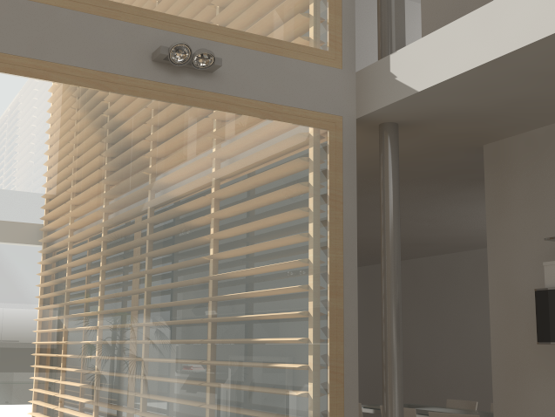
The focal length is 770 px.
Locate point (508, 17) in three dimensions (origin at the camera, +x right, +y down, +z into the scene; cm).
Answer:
(110, -92, 376)

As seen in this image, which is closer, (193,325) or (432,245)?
(193,325)

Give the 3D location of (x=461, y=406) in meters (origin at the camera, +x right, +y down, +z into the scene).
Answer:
(1.96, 2.12, 8.33)

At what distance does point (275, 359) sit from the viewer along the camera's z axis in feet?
13.9

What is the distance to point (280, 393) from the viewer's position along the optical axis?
13.9ft

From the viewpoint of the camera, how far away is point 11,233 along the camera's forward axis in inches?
143

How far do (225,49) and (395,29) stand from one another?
1.03m

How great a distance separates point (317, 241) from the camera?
14.8 ft

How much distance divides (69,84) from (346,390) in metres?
2.28

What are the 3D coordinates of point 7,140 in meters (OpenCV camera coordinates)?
(-1.31, -0.33, 3.69)

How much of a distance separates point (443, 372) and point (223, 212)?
7553mm

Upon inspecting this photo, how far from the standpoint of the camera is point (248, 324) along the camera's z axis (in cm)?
419

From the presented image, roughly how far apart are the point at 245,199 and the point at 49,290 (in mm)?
1197

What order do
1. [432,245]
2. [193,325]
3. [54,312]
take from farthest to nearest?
1. [432,245]
2. [193,325]
3. [54,312]

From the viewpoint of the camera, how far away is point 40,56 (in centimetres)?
383

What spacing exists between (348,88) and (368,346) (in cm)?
828

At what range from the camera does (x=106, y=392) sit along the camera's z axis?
3.74 meters

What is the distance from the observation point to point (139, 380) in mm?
3836

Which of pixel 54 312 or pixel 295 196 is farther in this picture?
pixel 295 196

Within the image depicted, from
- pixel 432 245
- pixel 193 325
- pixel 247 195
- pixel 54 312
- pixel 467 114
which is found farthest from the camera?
pixel 432 245

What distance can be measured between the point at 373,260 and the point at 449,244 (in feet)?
6.48

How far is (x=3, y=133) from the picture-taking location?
3682 millimetres

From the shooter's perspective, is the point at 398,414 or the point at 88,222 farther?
the point at 398,414
